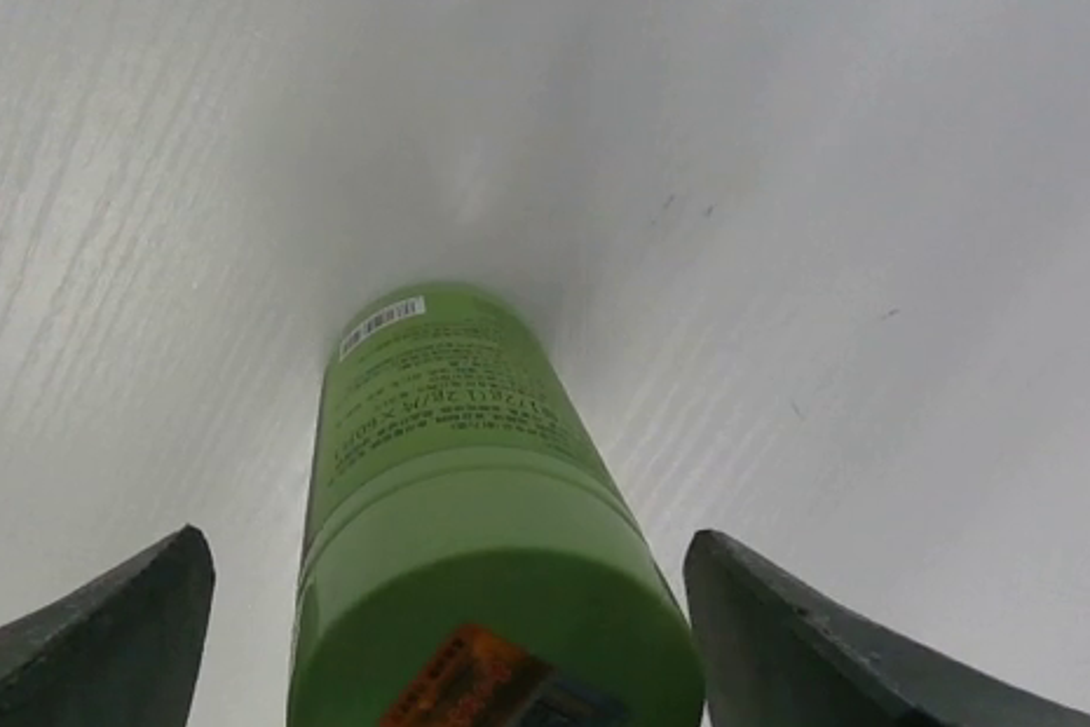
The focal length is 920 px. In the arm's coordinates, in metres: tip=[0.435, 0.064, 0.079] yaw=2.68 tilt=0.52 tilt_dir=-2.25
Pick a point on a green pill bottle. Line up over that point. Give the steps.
Green pill bottle: pixel (498, 700)
Going straight down, the gripper lands at: (450, 549)
Error right in the image ≈ 0.000 m
Error up in the image ≈ 0.006 m, after correcting for the viewing angle (in raw pixels, the point is below the landing spot)
Image right, in the arm's axes = (cos(yaw), sin(yaw)) = (cos(2.68), sin(2.68)) = (-0.895, 0.445)
Image up, in the arm's axes = (-sin(yaw), cos(yaw)) = (-0.445, -0.895)
Move = error right × image right + error up × image up = 0.000 × (-0.895, 0.445) + 0.006 × (-0.445, -0.895) = (-0.003, -0.005) m
New position = tip + move = (0.435, 0.064) + (-0.003, -0.005) = (0.432, 0.059) m
Distance to move = √((-0.003)² + (-0.005)²) = 0.006 m
Lined up before moving (within 0.02 m)? 0.006 < 0.02, so yes
